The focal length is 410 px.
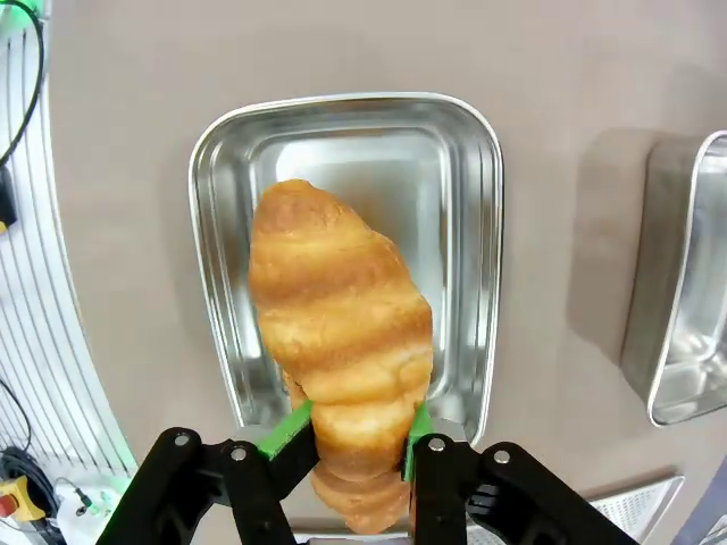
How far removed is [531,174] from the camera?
0.682 feet

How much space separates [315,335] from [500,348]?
16.9cm

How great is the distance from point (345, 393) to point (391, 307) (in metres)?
0.027

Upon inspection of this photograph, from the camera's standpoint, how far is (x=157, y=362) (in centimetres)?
25.1

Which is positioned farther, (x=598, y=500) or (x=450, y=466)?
(x=598, y=500)

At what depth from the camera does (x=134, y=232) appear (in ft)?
0.724

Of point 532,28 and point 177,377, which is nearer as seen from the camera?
point 532,28

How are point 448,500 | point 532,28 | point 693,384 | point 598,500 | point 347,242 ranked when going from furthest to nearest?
1. point 598,500
2. point 693,384
3. point 532,28
4. point 347,242
5. point 448,500

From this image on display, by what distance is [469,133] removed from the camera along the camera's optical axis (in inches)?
6.38

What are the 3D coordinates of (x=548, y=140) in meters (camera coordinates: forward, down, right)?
(0.201, -0.077, 0.101)

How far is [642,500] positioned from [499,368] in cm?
26.7

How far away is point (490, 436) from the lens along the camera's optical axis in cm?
26.8

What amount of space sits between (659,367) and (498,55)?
196 mm

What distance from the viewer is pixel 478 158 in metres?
0.164

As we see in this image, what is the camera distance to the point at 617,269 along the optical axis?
22.6cm

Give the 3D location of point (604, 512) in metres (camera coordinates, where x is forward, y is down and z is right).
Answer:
(0.309, 0.229, 0.237)

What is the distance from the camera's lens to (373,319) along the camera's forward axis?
11.0cm

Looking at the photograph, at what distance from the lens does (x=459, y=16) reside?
7.07 inches

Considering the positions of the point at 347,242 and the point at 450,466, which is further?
the point at 347,242

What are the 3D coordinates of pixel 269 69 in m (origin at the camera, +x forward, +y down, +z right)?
(0.191, -0.110, -0.050)

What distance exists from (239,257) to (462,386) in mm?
141

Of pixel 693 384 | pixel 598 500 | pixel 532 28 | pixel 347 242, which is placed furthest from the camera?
pixel 598 500

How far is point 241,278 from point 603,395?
26.0 cm
